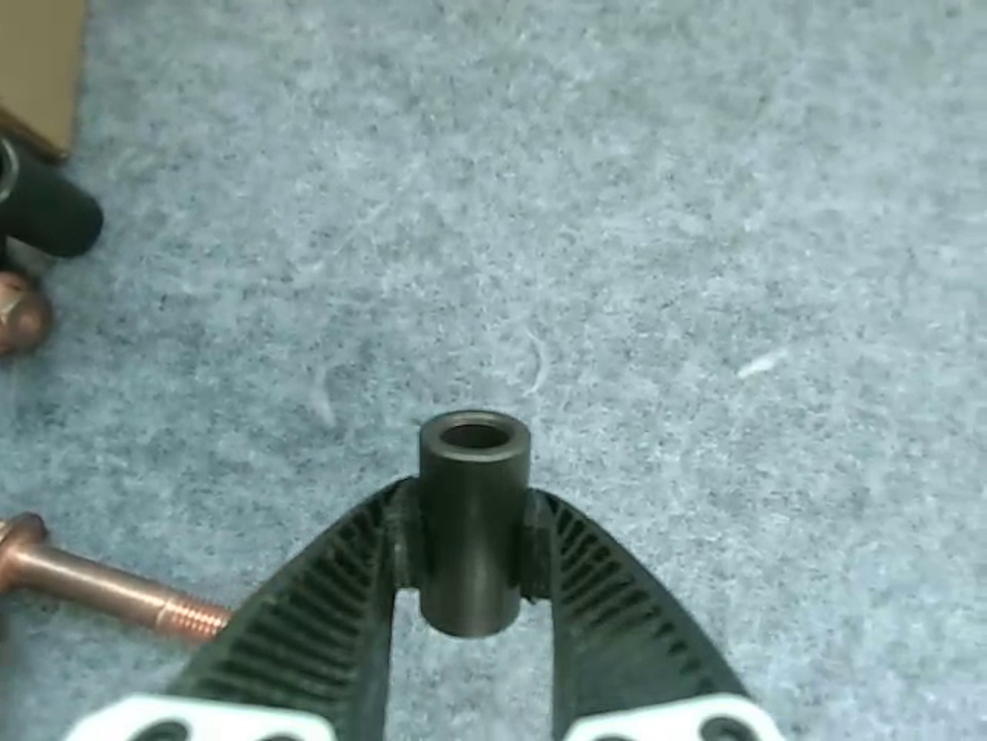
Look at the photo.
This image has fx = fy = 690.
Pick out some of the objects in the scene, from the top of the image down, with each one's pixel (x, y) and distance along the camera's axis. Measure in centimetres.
- brown cardboard box: [40, 40]; 15.9 cm
- copper dome nut: [25, 312]; 16.0 cm
- copper bolt: [26, 561]; 15.3 cm

